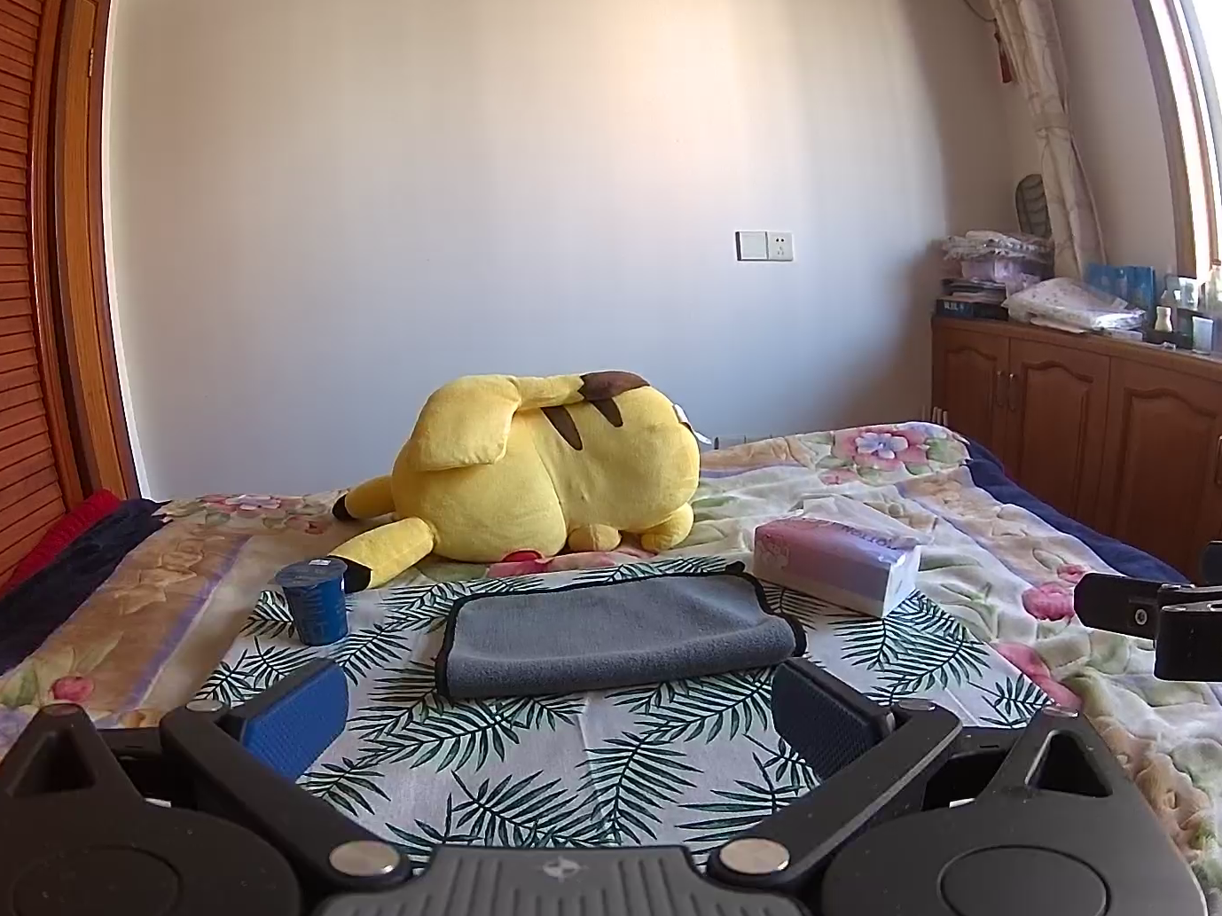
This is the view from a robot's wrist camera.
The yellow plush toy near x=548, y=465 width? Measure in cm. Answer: 22.2 centimeters
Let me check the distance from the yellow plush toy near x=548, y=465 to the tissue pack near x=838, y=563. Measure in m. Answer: 0.364 meters
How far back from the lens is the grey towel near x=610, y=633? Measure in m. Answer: 0.559 meters
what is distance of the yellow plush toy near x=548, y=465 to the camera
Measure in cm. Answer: 79.4 centimeters
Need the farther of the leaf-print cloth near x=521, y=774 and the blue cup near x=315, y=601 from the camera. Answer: The blue cup
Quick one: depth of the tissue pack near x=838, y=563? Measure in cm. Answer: 58.0 centimeters
